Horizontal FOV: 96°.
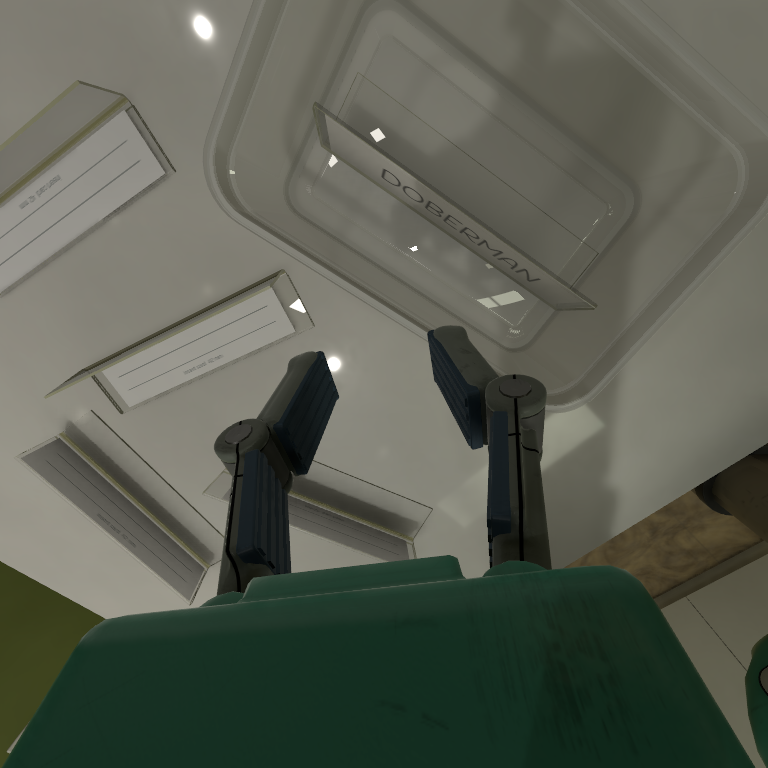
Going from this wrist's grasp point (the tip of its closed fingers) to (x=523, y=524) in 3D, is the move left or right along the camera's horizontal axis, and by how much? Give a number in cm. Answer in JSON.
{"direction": "right", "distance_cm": 2.7}

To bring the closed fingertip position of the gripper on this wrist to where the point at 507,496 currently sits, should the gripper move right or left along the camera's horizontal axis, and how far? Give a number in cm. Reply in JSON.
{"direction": "right", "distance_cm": 2.5}

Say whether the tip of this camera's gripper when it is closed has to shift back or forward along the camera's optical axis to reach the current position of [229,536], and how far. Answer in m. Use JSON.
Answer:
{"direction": "back", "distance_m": 0.056}

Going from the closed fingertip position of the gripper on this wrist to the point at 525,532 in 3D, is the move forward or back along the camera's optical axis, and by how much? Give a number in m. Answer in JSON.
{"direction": "back", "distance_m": 0.064}

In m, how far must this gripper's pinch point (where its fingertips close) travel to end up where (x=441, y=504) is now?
0.257

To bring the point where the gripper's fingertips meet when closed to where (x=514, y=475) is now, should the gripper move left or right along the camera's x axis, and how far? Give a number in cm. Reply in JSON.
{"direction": "right", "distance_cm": 2.7}

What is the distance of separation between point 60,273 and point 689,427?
54.3 cm

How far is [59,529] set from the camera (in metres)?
0.379

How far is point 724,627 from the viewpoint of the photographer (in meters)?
1.503

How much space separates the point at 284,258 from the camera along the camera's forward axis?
26.5 cm

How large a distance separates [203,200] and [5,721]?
5.447 feet

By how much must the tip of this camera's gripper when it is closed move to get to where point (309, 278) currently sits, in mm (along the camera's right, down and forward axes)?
(-57, -81, 143)

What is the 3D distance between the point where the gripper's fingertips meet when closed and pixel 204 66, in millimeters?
254

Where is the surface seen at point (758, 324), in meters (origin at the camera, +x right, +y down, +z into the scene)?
(0.291, -0.046, 0.269)

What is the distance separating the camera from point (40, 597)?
1230mm

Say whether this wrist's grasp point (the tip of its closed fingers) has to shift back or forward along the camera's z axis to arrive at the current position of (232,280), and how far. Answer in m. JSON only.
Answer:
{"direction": "forward", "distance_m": 0.146}

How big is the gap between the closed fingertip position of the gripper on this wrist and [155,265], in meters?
0.247

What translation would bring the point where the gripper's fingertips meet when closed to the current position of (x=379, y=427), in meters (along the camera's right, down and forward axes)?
(-0.003, 0.041, 0.189)

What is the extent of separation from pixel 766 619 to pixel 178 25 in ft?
7.917

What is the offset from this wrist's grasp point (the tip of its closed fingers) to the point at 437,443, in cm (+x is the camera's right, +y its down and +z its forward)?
(5.1, 5.7, 19.3)
